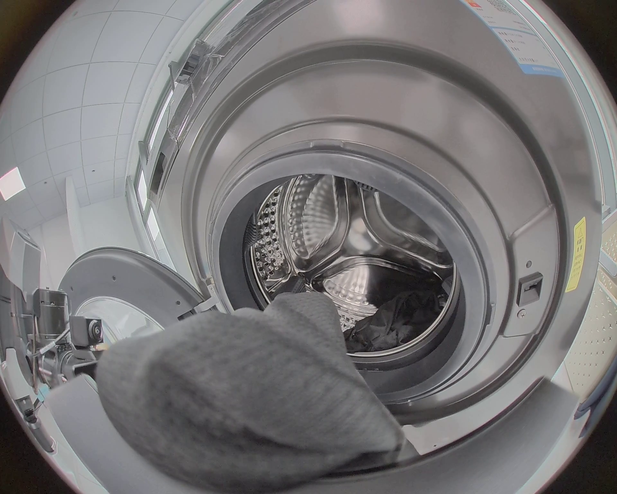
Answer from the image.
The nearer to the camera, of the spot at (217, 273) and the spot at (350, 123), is the spot at (350, 123).
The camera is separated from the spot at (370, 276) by 43 centimeters.
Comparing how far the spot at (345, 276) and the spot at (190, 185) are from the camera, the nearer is the spot at (190, 185).
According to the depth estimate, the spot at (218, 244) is 19 centimeters from the camera.
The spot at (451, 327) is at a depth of 14 centimeters.
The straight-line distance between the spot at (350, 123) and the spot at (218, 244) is 19 centimeters.
